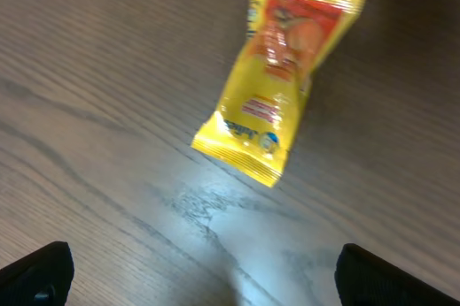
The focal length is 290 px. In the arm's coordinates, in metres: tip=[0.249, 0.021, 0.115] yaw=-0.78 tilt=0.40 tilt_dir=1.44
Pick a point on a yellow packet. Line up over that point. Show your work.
Yellow packet: at (299, 25)
Where the gripper would land: (242, 179)
Gap right in the picture ≈ 0.034 m
Gap up in the picture ≈ 0.101 m
Picture right, in the arm's axes = (cos(yaw), sin(yaw)) = (cos(-0.78), sin(-0.78)) = (0.711, -0.703)
Picture up, in the arm's axes = (-sin(yaw), cos(yaw)) = (0.703, 0.711)
Move = gap right * picture right + gap up * picture up = 0.034 * (0.711, -0.703) + 0.101 * (0.703, 0.711) = (0.095, 0.048) m
New position = tip + move = (0.249, 0.021) + (0.095, 0.048) = (0.344, 0.069) m
Distance to move = sqrt(0.095^2 + 0.048^2) = 0.106 m
Lined up already (within 0.02 m)? 0.106 >= 0.02, so no
